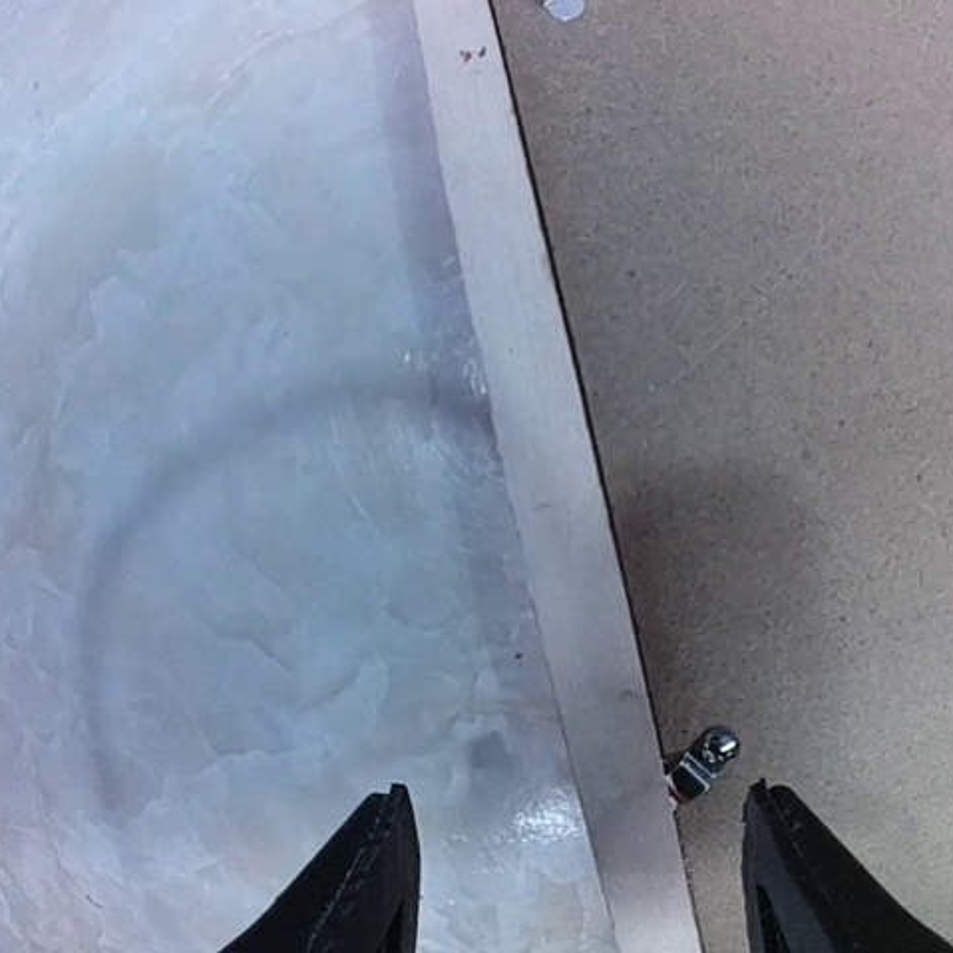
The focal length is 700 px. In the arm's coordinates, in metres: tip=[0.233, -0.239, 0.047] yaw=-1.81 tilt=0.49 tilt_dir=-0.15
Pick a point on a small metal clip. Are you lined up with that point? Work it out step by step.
Small metal clip: pixel (693, 768)
Where the gripper would land: (584, 751)
Gap right in the image: about 0.022 m
Gap up in the image: about -0.004 m
Image right, in the arm's axes = (cos(yaw), sin(yaw)) = (cos(-1.81), sin(-1.81)) = (-0.237, -0.972)
Image up, in the arm's axes = (-sin(yaw), cos(yaw)) = (0.972, -0.237)
Move = gap right * image right + gap up * image up = 0.022 * (-0.237, -0.972) + (-0.004) * (0.972, -0.237) = (-0.009, -0.020) m
New position = tip + move = (0.233, -0.239) + (-0.009, -0.020) = (0.224, -0.259) m
Distance to move = sqrt((-0.009)^2 + (-0.020)^2) = 0.022 m
Lined up (within 0.02 m)? 0.022 >= 0.02, so no
